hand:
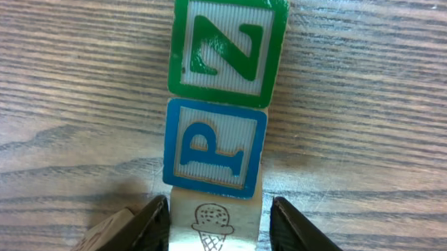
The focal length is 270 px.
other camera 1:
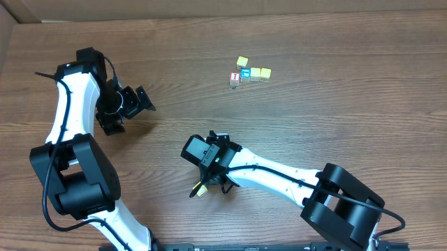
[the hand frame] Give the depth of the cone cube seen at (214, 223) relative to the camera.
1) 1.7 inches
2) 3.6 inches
2
